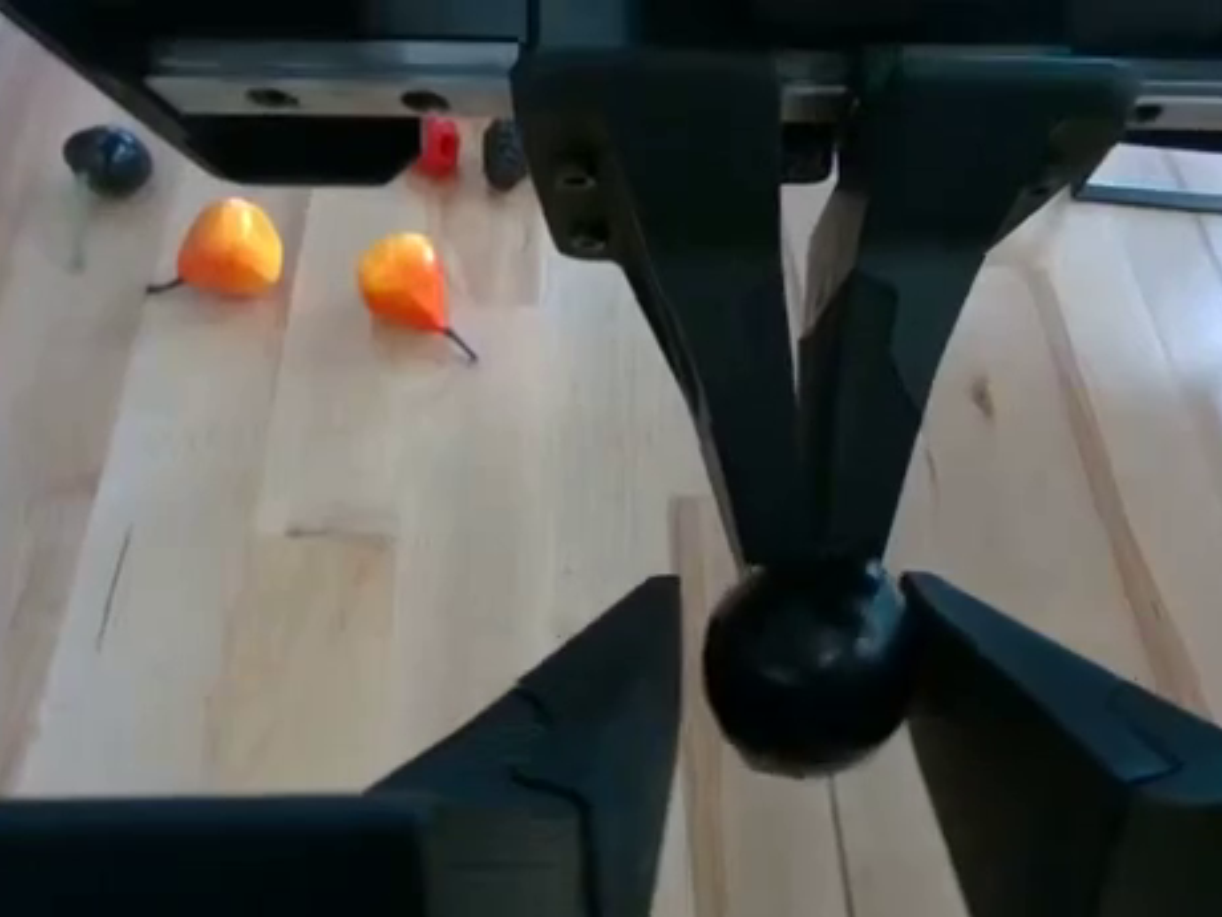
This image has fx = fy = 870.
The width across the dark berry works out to 24 millimeters.
